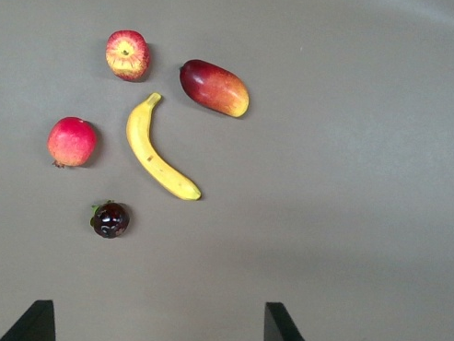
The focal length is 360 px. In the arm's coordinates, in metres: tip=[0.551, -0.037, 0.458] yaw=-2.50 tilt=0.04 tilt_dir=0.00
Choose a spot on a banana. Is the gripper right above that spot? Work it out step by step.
Banana: at (167, 176)
Where the gripper would land: (185, 204)
Gap right in the picture ≈ -0.028 m
Gap up in the picture ≈ 0.051 m
Picture right, in the arm's axes = (cos(yaw), sin(yaw)) = (cos(-2.50), sin(-2.50)) = (-0.801, -0.598)
Picture up, in the arm's axes = (-sin(yaw), cos(yaw)) = (0.598, -0.801)
Move = gap right × picture right + gap up × picture up = -0.028 × (-0.801, -0.598) + 0.051 × (0.598, -0.801) = (0.053, -0.024) m
Goal = tip + move = (0.551, -0.037) + (0.053, -0.024) = (0.604, -0.061) m
Distance to move = √(0.053² + (-0.024)²) = 0.058 m
Lined up (within 0.02 m)? 0.058 ≥ 0.02, so no
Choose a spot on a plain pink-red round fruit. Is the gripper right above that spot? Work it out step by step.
Plain pink-red round fruit: at (73, 137)
Where the gripper would land: (185, 204)
Gap right in the picture ≈ -0.170 m
Gap up in the picture ≈ 0.116 m
Picture right, in the arm's axes = (cos(yaw), sin(yaw)) = (cos(-2.50), sin(-2.50)) = (-0.801, -0.598)
Picture up, in the arm's axes = (-sin(yaw), cos(yaw)) = (0.598, -0.801)
Move = gap right × picture right + gap up × picture up = -0.170 × (-0.801, -0.598) + 0.116 × (0.598, -0.801) = (0.206, 0.009) m
Goal = tip + move = (0.551, -0.037) + (0.206, 0.009) = (0.757, -0.028) m
Distance to move = √(0.206² + 0.009²) = 0.206 m
Lined up (within 0.02 m)? 0.206 ≥ 0.02, so no
